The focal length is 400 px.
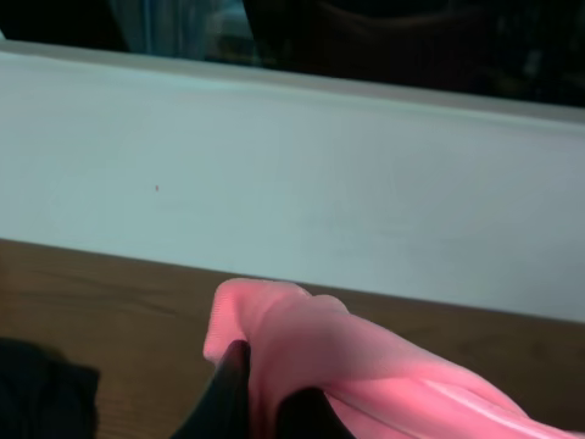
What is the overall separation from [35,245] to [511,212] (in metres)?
0.88

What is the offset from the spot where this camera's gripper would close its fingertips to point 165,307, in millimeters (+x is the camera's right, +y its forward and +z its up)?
(-214, 579, -120)

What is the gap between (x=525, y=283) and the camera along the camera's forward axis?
76.2cm

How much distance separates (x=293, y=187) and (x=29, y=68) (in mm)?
458

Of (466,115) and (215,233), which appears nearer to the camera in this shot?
(466,115)

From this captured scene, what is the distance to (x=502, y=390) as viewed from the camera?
25.25 inches

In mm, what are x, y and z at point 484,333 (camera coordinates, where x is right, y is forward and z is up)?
(342, 741, -205)

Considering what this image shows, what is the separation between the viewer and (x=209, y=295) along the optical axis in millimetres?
715

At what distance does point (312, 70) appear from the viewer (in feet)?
2.07

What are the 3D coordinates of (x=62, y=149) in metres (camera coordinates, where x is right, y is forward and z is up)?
(-0.399, 0.650, 0.122)

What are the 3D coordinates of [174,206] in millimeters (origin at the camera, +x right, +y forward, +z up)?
(-215, 704, 23)

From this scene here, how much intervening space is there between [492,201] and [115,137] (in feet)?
2.07

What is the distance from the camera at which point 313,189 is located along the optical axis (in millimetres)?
675

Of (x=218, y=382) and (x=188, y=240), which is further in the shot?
(x=188, y=240)

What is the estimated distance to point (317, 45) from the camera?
61.3 centimetres

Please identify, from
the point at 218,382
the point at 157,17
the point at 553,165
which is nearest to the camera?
the point at 218,382

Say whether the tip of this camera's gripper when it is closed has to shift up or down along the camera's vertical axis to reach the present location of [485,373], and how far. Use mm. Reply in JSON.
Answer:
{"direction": "down", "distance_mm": 215}

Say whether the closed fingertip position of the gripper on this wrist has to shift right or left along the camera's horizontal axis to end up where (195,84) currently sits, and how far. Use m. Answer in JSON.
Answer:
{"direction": "left", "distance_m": 0.138}

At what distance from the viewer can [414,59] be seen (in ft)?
2.04

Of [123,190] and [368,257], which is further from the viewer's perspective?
[368,257]

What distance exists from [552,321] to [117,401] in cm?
78.8

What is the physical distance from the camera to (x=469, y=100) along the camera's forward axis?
623 mm

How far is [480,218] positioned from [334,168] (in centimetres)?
26.3

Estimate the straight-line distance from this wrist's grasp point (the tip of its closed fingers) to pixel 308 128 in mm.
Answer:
554

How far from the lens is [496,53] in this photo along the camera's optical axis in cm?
61.9

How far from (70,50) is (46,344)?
0.47m

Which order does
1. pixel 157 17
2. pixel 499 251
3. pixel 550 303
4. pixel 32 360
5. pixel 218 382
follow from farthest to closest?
pixel 550 303 > pixel 499 251 > pixel 157 17 > pixel 32 360 > pixel 218 382
